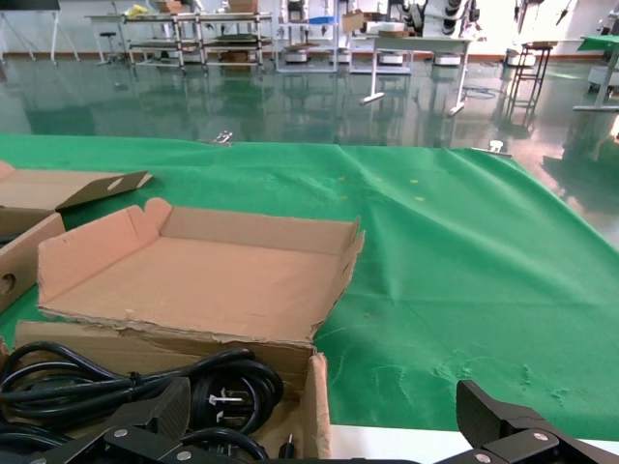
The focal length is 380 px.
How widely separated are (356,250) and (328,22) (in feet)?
16.343

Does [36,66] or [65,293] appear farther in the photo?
[36,66]

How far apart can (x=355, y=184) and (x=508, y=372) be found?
34.6 cm

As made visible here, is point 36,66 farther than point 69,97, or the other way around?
point 36,66

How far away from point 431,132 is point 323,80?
1994 millimetres

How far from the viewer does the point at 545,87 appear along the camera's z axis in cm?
409.0

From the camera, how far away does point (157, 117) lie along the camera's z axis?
354.7cm

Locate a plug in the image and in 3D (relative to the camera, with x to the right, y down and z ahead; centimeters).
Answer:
(227,396), at (-5.7, 11.1, 25.7)

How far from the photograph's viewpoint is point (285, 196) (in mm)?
544

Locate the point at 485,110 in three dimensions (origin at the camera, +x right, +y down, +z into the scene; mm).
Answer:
(1577, -1123, 3420)

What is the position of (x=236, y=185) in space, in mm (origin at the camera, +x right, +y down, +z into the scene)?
(-114, -75, 577)

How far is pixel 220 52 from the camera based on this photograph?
528.7 centimetres

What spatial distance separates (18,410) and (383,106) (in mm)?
3749

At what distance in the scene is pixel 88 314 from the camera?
29.9 centimetres

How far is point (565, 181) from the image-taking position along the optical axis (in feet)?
7.263

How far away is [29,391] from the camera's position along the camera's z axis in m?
0.243

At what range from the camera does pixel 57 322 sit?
0.975 feet

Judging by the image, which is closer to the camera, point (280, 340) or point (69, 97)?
point (280, 340)
